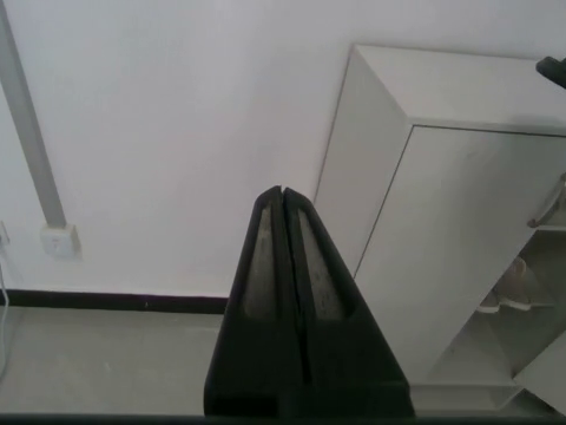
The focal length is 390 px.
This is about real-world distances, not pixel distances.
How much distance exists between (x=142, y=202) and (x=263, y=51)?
0.372 meters

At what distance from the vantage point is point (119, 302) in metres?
0.918

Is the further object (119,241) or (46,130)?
(119,241)

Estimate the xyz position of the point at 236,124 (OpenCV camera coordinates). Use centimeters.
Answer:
(-8.3, -15.4, 67.0)

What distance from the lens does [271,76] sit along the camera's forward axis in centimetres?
62.5

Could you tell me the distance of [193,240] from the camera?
826 millimetres

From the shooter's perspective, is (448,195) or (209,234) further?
(209,234)

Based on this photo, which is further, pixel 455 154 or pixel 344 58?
pixel 344 58

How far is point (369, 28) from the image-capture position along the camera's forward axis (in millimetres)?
599

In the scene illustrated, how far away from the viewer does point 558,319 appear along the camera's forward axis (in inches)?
30.05

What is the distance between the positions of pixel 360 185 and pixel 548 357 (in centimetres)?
57.3

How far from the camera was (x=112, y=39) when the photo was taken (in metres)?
0.564

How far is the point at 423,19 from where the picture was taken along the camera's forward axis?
601 millimetres

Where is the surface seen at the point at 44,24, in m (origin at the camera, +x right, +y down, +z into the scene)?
(-0.354, -0.279, 0.541)

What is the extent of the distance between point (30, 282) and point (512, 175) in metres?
0.974

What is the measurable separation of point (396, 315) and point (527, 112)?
13.38 inches

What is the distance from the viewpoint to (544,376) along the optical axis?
81.4 centimetres

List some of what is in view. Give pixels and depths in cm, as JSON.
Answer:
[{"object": "cabinet door", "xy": [465, 236], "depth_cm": 52.5}, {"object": "bar handle", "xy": [554, 206], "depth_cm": 50.0}]
